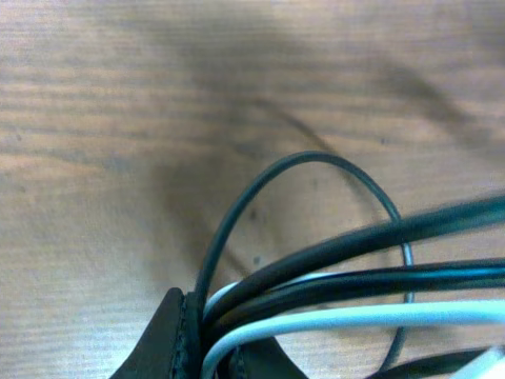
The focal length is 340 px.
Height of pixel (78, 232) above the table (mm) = 0
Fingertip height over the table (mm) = 102
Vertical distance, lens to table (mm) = 202
